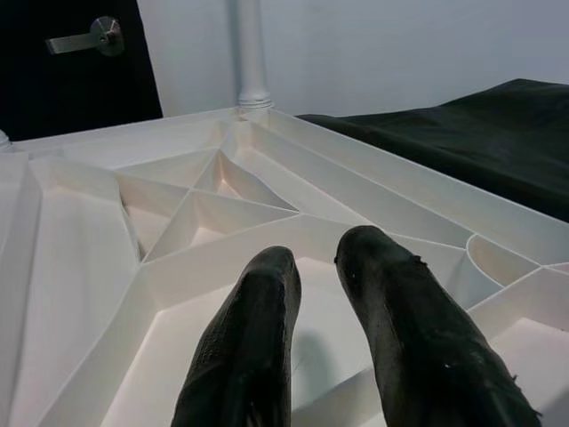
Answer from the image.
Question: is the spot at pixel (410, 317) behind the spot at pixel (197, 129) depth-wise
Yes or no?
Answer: no

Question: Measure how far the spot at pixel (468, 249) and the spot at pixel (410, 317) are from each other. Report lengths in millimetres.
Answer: approx. 160 millimetres

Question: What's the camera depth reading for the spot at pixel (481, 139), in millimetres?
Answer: approx. 446 millimetres

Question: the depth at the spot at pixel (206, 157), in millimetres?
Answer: approx. 335 millimetres

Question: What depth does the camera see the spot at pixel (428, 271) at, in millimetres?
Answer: approx. 73 millimetres

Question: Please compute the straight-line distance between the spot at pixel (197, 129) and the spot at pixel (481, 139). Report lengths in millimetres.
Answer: approx. 343 millimetres

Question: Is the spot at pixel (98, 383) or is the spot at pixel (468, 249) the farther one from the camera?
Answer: the spot at pixel (468, 249)

